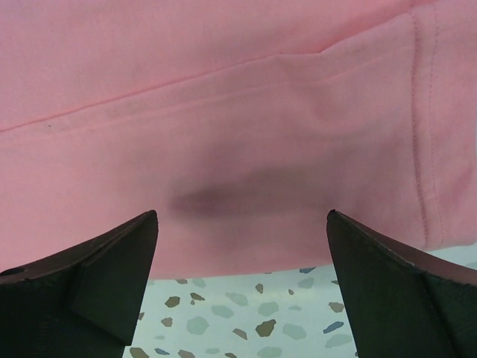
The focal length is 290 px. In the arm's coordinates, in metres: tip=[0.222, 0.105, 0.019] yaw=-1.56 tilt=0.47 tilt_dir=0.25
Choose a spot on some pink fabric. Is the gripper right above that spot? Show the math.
Pink fabric: at (244, 118)
Spot straight below the gripper: (245, 205)
Gap right in the image ≈ 0.001 m
Gap up in the image ≈ 0.048 m
Image right, in the arm's axes = (cos(yaw), sin(yaw)) = (cos(-1.56), sin(-1.56)) = (0.011, -1.000)
Image up, in the arm's axes = (-sin(yaw), cos(yaw)) = (1.000, 0.011)
Move = gap right · image right + gap up · image up = 0.001 · (0.011, -1.000) + 0.048 · (1.000, 0.011) = (0.048, 0.000) m
New position = tip + move = (0.222, 0.105) + (0.048, 0.000) = (0.270, 0.105) m
Length of the move = √(0.048² + 0.000²) = 0.048 m
Lined up (within 0.02 m)? 0.048 ≥ 0.02, so no
